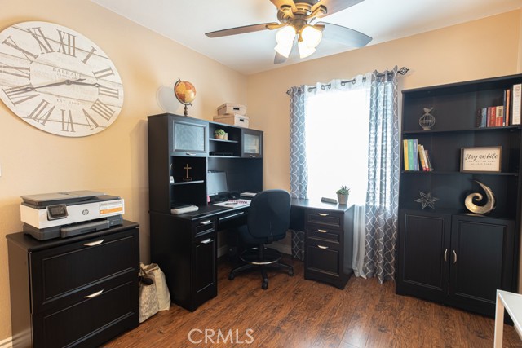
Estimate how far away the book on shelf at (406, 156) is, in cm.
236.5
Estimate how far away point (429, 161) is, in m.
2.336
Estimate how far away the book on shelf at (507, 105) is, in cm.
198.6
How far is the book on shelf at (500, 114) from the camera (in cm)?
203.1
